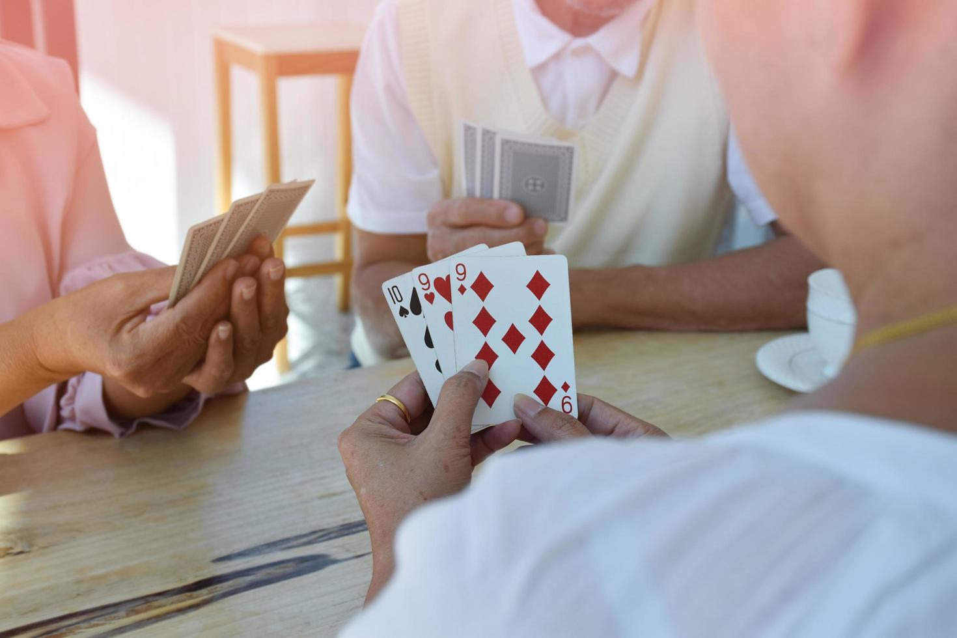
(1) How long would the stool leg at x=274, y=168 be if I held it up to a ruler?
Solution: about 0.61 meters
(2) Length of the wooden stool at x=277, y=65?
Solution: about 0.67 meters
